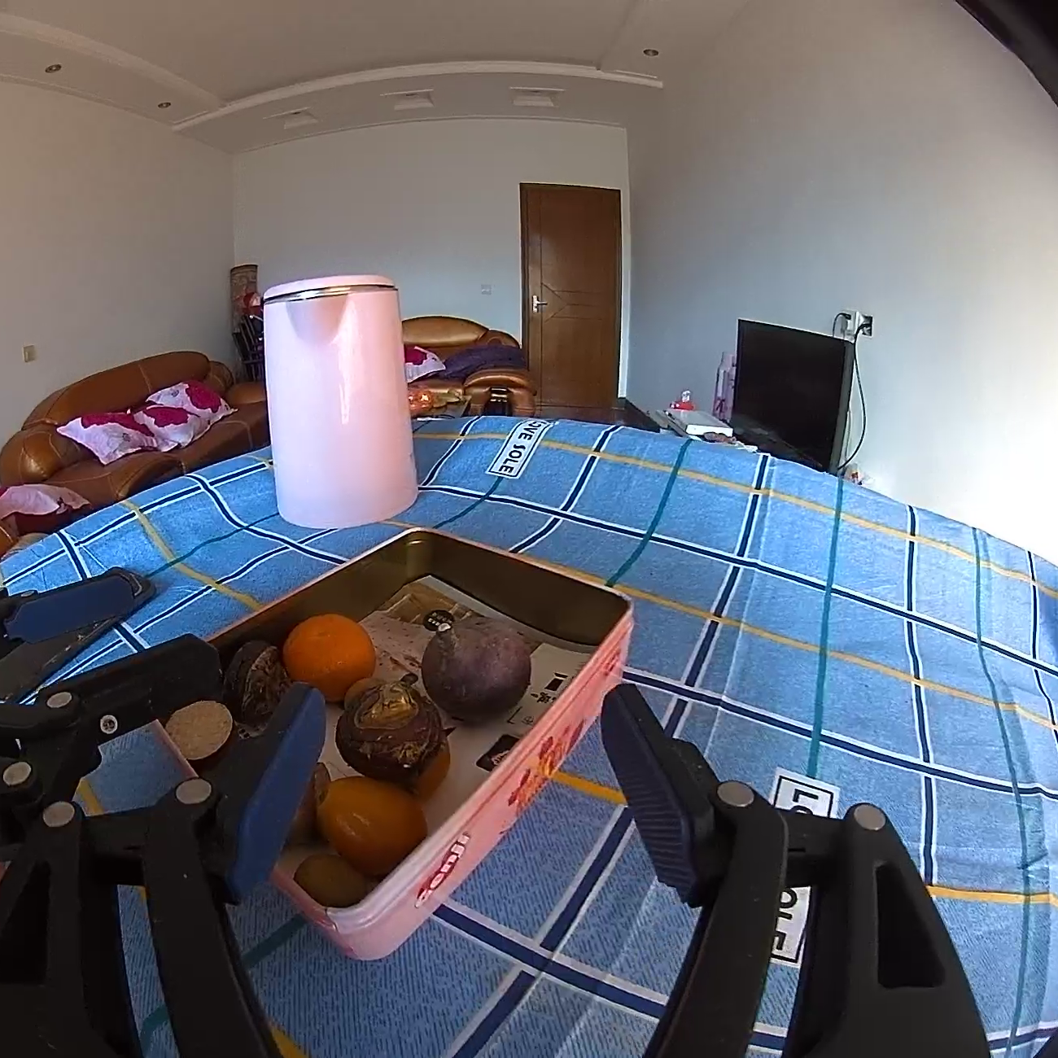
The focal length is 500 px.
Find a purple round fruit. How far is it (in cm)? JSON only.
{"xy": [476, 668], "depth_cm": 20.9}
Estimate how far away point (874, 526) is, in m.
0.315
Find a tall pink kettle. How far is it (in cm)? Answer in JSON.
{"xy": [338, 404], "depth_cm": 38.9}
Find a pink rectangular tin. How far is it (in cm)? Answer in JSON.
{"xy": [521, 782], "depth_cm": 17.1}
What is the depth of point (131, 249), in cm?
236.0
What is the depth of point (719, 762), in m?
0.196
